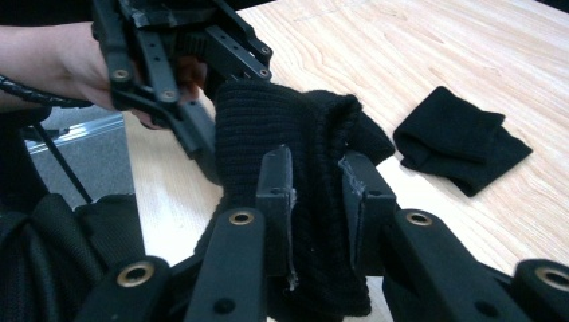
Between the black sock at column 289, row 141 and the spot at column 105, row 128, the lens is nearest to the black sock at column 289, row 141.
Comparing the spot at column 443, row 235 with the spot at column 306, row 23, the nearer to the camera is the spot at column 443, row 235.
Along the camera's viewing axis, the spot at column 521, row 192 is 238 mm out.
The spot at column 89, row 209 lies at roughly 296 mm from the camera.
